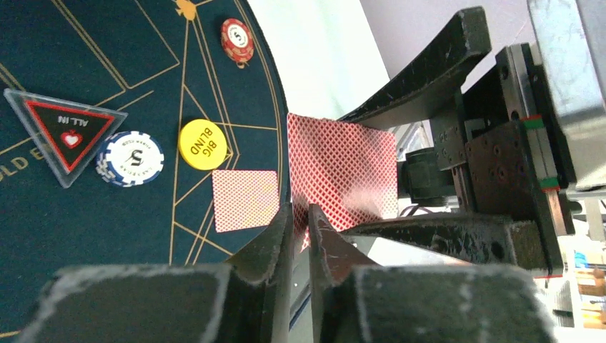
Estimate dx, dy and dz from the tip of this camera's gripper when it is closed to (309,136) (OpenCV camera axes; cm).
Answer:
(0.5, -3.7, 1.6)

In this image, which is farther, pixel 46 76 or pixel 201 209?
pixel 201 209

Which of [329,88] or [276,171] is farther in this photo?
[329,88]

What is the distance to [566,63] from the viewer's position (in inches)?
2.91

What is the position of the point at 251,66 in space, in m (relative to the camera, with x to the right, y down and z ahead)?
(-0.065, -0.128, 0.369)

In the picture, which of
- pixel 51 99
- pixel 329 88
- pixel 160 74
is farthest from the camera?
pixel 329 88

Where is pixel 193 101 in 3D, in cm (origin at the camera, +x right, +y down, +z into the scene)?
(-11.2, -7.1, 30.6)

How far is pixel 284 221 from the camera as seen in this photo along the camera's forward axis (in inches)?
4.55

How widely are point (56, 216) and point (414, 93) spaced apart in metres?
0.249

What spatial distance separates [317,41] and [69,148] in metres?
0.383

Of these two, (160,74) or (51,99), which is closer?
(51,99)

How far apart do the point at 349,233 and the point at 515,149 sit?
0.333ft

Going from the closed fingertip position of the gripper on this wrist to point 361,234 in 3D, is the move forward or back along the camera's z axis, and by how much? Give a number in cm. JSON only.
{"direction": "forward", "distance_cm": 3.8}

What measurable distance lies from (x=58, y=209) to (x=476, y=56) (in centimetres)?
27.2

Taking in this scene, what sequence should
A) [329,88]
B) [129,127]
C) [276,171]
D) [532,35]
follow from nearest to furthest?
[129,127]
[276,171]
[329,88]
[532,35]

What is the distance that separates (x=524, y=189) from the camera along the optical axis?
0.120 m

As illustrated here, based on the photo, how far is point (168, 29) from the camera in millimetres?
297

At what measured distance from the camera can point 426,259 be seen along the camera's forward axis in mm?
690

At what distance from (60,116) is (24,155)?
34mm

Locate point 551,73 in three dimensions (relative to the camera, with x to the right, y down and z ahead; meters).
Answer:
(0.062, -0.025, 0.076)

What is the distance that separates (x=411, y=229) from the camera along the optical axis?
0.541 ft

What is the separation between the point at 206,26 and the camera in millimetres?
330

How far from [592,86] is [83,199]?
0.283 m

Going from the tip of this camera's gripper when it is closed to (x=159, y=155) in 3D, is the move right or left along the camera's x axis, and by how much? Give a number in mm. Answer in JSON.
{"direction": "left", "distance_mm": 113}

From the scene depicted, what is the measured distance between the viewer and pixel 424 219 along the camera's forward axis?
0.525 feet

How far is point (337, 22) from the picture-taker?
0.543 m

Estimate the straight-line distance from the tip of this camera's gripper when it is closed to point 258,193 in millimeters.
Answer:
209
